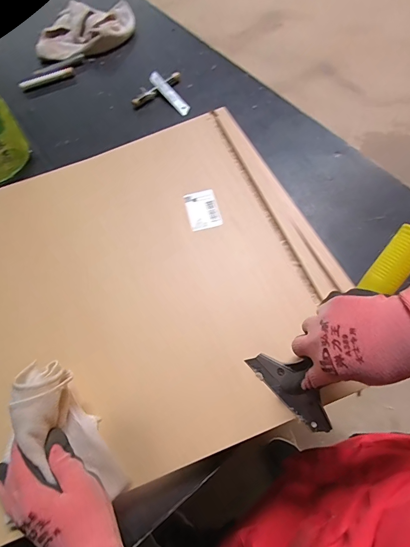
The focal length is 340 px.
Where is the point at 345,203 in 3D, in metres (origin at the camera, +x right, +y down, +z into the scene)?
(0.207, -0.103, 0.503)

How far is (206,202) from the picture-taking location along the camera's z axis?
1.529 ft

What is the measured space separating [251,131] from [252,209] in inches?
7.39

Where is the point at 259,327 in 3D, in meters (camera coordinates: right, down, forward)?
(0.068, 0.067, 0.421)

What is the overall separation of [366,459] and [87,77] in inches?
30.52

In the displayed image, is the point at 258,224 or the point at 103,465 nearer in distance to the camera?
the point at 103,465

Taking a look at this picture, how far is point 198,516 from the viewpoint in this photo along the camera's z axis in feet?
3.141

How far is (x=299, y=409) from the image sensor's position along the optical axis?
0.345 metres

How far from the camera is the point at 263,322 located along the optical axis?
1.377 ft

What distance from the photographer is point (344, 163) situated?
0.524m

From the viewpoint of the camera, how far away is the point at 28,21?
0.702m

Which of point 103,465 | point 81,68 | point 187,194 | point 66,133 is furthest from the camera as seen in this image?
point 81,68

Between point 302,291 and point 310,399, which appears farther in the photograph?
point 302,291

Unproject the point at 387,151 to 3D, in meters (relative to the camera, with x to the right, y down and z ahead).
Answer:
(0.839, -0.560, 1.574)

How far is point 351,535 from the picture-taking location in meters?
0.354

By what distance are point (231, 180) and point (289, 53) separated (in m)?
1.680

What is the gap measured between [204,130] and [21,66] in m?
0.426

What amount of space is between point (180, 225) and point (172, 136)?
162 mm

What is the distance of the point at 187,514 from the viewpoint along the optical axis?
95.9 cm

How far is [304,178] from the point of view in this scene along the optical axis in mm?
526

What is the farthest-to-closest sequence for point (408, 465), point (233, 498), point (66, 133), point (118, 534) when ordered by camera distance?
point (233, 498) > point (66, 133) > point (408, 465) > point (118, 534)

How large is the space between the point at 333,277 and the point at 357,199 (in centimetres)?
14.8
